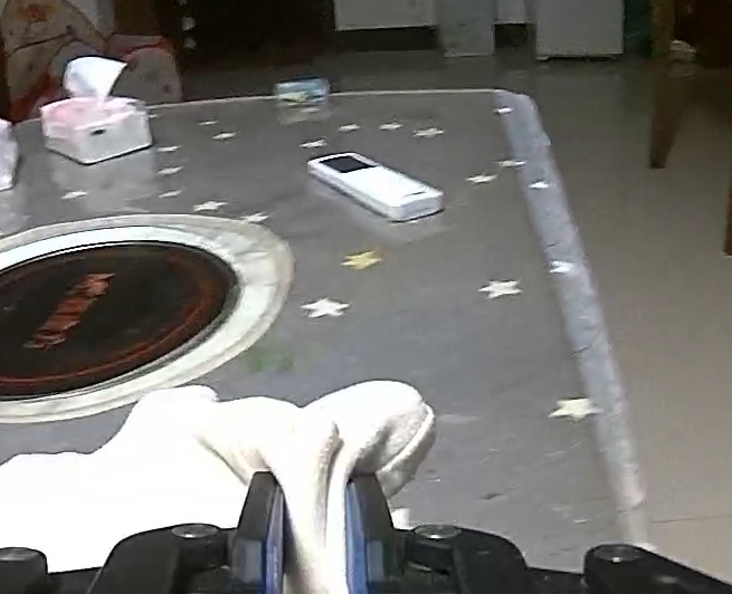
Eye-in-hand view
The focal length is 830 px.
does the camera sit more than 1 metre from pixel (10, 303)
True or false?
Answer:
false
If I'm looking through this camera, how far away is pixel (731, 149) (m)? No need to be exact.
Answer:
2.9 metres
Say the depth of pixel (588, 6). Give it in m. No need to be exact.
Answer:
4.2 metres
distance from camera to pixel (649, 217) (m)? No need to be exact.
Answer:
2.4 metres
